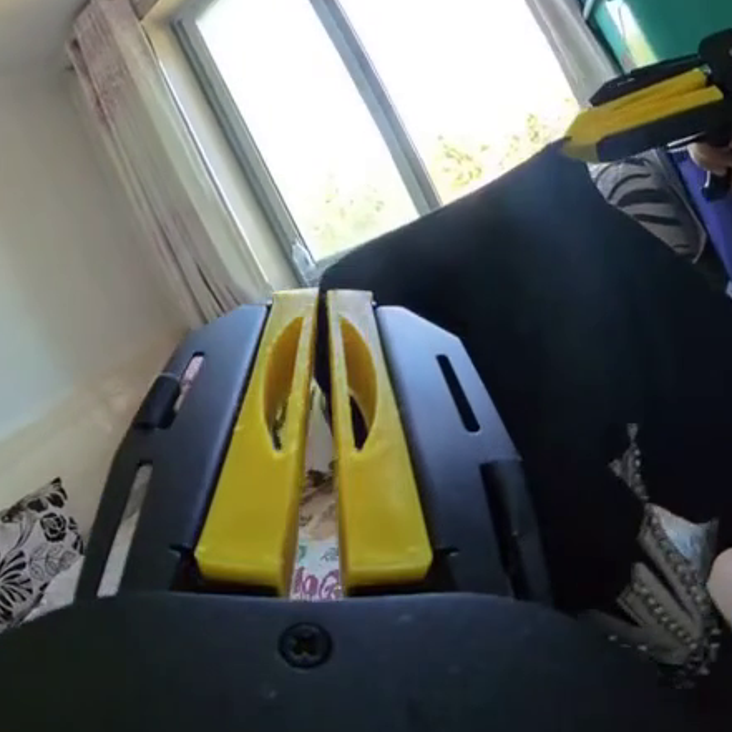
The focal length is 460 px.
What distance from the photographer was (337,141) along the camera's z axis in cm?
203.3

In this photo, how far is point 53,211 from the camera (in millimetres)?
2242

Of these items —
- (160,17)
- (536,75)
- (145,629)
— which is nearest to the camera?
(145,629)

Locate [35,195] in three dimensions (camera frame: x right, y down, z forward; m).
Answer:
(-1.929, -0.933, 2.153)

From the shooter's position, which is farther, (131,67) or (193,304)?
(193,304)

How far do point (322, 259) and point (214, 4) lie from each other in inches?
59.66

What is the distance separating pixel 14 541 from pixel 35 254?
5.088ft

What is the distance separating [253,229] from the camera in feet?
7.511

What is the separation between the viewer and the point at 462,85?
1.644m

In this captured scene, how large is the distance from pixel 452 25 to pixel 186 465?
78.72 inches

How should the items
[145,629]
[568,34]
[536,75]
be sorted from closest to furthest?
[145,629]
[568,34]
[536,75]

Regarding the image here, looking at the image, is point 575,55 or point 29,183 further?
point 29,183

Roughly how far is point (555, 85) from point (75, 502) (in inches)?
112.18

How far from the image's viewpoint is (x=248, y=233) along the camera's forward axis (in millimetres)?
2259

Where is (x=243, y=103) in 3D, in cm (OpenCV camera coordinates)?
(-63.7, -136.5, 212.9)

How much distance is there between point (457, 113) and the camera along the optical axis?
1.724 m

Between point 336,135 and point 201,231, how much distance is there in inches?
33.03

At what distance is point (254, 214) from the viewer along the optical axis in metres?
2.311

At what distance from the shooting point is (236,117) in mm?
2136

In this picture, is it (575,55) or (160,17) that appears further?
(160,17)

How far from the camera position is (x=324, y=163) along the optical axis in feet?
6.975

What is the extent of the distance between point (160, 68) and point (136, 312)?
1453mm

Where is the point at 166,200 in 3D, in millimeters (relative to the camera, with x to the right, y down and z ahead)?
(-1043, -847, 2184)
